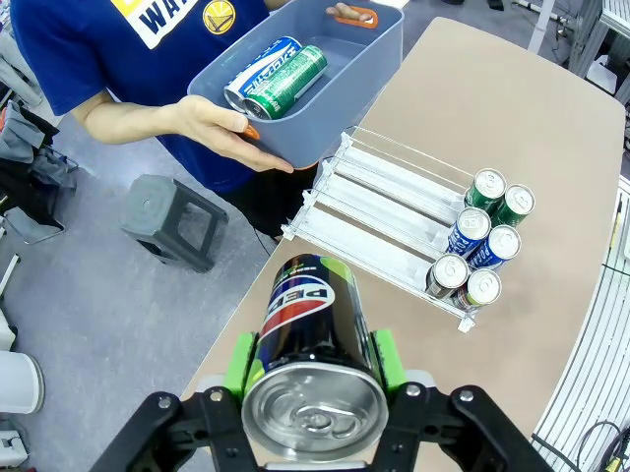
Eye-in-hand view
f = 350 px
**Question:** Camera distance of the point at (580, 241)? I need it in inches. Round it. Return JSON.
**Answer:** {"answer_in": 23}

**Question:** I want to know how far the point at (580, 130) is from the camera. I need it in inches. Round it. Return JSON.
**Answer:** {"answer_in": 25}

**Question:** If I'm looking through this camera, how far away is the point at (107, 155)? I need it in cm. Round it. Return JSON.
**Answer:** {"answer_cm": 205}

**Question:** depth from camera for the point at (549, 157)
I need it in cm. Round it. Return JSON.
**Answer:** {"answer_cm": 63}

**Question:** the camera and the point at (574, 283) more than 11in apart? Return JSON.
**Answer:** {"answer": true}

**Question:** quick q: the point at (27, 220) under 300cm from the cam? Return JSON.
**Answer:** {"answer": true}

